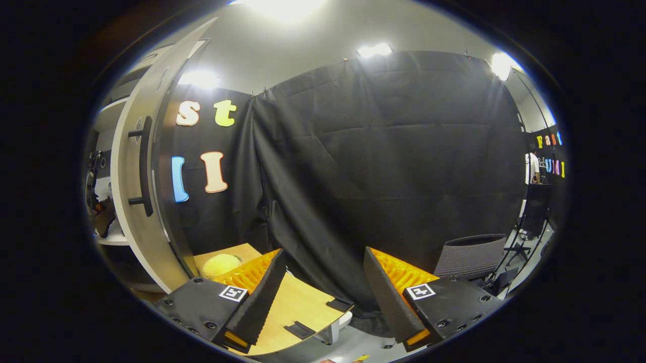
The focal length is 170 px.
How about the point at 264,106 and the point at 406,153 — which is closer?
the point at 406,153

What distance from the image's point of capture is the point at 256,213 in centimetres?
106.7

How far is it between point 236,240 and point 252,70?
175.8cm

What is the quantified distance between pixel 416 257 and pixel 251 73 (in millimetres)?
2090

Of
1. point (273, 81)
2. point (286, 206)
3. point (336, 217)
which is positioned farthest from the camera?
point (273, 81)

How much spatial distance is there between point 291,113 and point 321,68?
433 millimetres

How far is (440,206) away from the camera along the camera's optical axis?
0.541 m

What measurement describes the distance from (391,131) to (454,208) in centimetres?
47.7

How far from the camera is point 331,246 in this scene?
809 millimetres

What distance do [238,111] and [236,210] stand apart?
0.922m

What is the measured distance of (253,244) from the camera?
1061 millimetres

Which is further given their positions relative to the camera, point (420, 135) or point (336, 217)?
point (336, 217)

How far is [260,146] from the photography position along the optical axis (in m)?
1.077

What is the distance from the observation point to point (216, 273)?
16.53 inches

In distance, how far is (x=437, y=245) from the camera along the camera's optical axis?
54.3cm

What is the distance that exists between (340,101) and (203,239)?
1.248 m

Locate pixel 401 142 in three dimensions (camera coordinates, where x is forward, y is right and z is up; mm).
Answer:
(613, 334, 206)

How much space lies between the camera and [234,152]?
3.494 feet

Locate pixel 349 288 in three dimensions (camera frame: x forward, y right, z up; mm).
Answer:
(737, 148, -675)

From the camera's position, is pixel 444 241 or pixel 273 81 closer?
pixel 444 241

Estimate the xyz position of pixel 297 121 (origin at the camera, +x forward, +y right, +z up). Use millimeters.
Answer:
(905, -164, 440)

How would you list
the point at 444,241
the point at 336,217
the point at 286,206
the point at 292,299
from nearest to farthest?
the point at 292,299 → the point at 444,241 → the point at 336,217 → the point at 286,206

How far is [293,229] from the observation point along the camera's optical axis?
3.135 feet
